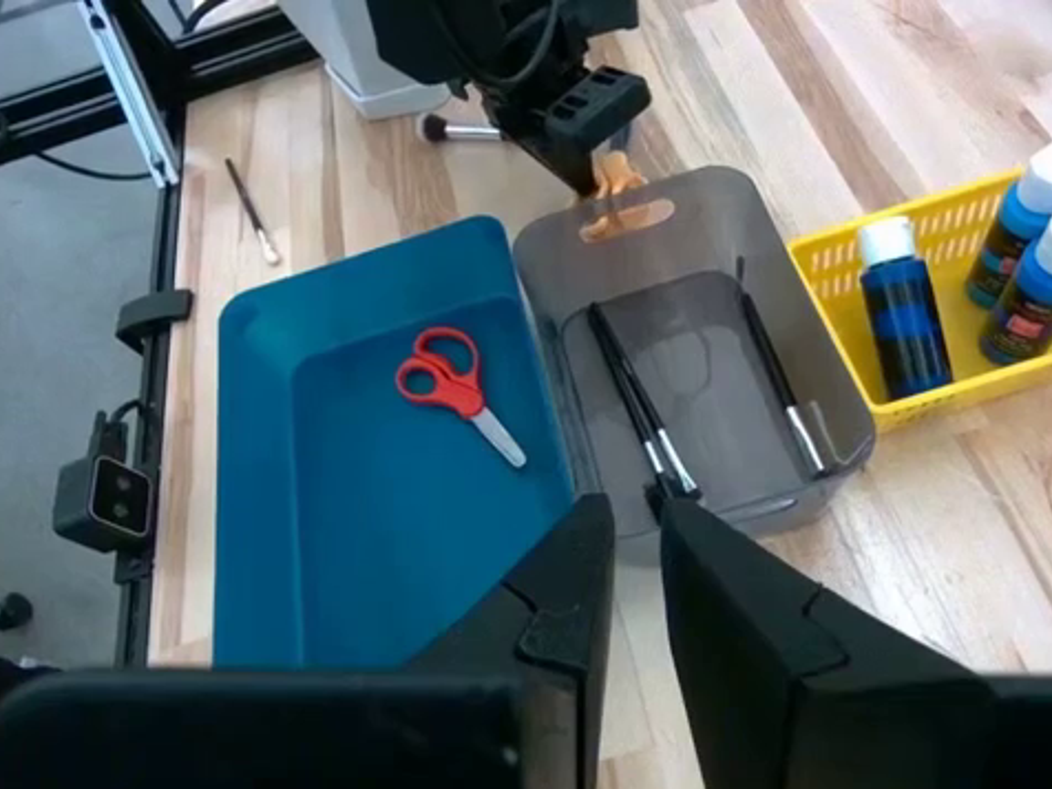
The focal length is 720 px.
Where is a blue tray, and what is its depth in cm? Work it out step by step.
Position in the image: (381, 518)
Opposite edges: (219, 444), (560, 444)
Size in pixels = 560 - 219 = 341 px
Actual size ~ 19.8 cm
Distance = focal length * actual size / size in pixels = 720 * 19.8 / 341 = 41.8 cm
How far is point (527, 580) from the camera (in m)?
0.076
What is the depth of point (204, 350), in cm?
52.1
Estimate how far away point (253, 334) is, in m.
0.470
